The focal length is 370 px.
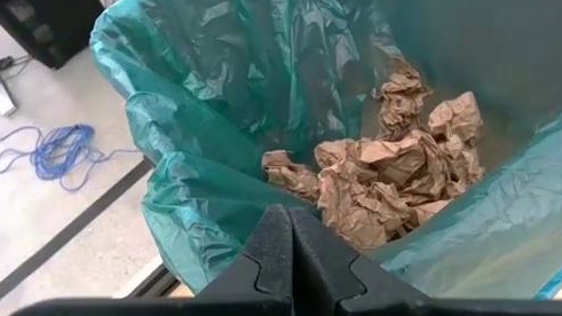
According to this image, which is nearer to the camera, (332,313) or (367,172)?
(332,313)

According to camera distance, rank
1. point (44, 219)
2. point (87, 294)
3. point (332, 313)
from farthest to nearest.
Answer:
point (44, 219) → point (87, 294) → point (332, 313)

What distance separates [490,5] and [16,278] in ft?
5.48

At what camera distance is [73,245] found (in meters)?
1.35

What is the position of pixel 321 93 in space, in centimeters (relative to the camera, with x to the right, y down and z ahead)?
(2.7, -4.4, 25.4)

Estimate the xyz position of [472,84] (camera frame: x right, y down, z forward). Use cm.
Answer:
(12.1, -4.7, 24.3)

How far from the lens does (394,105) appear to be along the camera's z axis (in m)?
0.27

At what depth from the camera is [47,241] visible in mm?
1389

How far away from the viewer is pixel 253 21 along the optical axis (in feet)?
0.75

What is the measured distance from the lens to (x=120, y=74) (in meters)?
0.17

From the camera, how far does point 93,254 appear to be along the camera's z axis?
4.303 feet

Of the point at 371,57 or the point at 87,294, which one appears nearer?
the point at 371,57

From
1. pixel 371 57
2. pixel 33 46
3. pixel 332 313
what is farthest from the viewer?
pixel 33 46

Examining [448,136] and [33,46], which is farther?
[33,46]

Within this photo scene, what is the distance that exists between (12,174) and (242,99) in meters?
1.88

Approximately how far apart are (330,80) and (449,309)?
0.23m

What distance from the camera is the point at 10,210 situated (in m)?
1.53

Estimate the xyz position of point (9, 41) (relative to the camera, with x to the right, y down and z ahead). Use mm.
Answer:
(-1833, -786, 2379)

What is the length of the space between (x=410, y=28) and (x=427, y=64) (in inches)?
1.10

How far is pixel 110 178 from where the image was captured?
150.2cm

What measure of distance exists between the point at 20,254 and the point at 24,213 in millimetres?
194

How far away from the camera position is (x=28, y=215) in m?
1.49

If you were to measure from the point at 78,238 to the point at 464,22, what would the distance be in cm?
149.7
